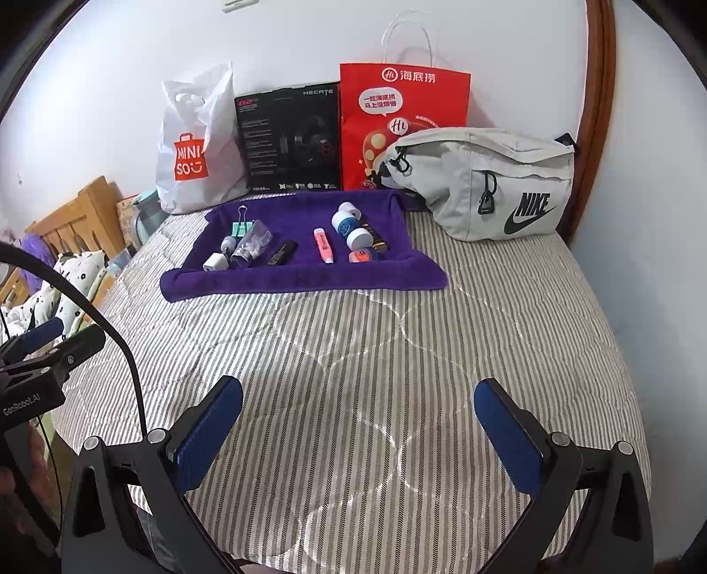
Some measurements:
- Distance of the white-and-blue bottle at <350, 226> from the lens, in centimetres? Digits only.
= 38.1
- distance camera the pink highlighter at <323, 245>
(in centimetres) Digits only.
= 38.7
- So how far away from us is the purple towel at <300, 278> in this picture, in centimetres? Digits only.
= 33.3
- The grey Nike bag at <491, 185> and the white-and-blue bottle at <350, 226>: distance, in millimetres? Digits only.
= 221
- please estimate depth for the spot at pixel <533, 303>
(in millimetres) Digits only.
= 328
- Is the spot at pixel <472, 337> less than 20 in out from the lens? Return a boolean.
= True
